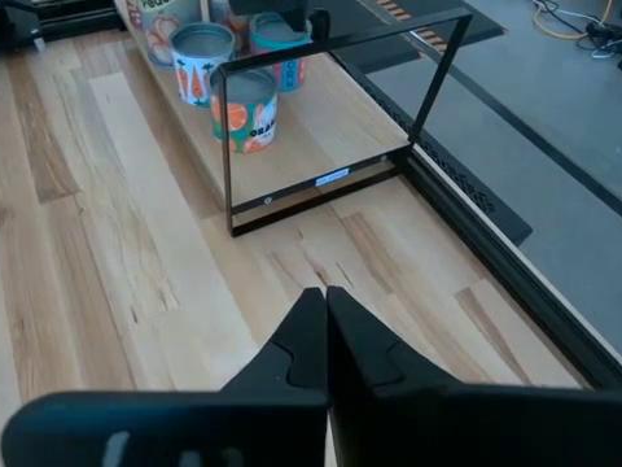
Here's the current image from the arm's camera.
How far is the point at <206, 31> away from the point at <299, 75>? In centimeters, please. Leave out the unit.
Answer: 11.0
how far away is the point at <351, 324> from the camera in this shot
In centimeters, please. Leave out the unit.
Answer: 8.3
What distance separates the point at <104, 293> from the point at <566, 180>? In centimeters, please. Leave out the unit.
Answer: 188.9
